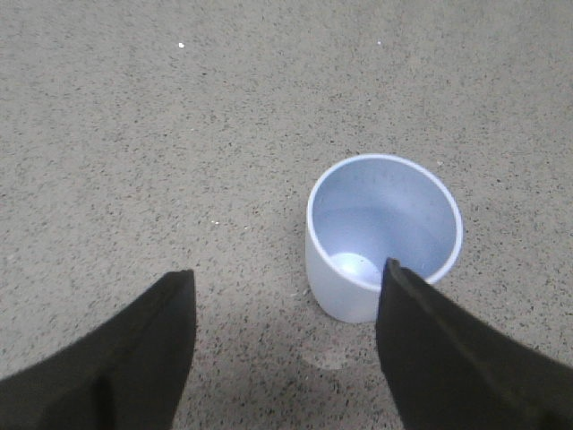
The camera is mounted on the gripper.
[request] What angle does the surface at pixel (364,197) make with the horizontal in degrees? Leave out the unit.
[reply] 86
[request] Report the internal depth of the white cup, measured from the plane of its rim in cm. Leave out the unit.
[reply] 10.4
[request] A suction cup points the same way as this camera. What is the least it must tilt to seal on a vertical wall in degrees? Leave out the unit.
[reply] 62
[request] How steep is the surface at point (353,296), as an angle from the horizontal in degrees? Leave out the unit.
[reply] 84
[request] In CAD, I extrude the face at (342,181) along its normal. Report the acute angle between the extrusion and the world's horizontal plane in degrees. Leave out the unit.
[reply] 1
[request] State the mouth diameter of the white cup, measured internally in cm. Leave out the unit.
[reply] 7.3
